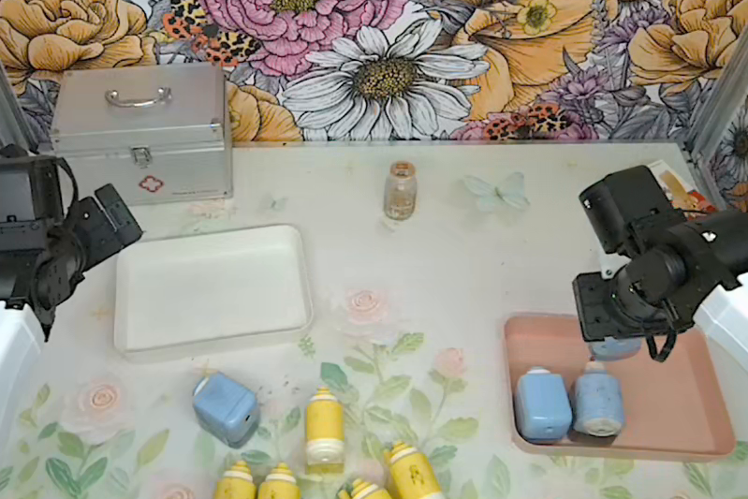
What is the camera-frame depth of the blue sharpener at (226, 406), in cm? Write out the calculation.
True size: about 9.7 cm
Opposite edges: (194, 383), (257, 430)
Size in pixels = sqrt((257 - 194)^2 + (430 - 383)^2) = 79 px
Focal length: about 710 px
Depth = focal length * true size / size in pixels = 710 * 9.7 / 79 = 87.2 cm
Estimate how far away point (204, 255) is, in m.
1.08
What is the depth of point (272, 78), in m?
1.17
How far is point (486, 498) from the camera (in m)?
0.86
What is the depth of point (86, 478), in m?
0.88
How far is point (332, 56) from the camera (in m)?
1.14
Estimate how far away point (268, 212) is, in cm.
116.1
